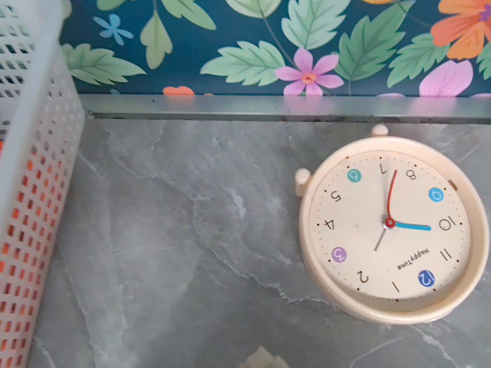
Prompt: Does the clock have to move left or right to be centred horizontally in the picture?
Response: Left

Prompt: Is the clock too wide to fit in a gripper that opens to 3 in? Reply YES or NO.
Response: YES

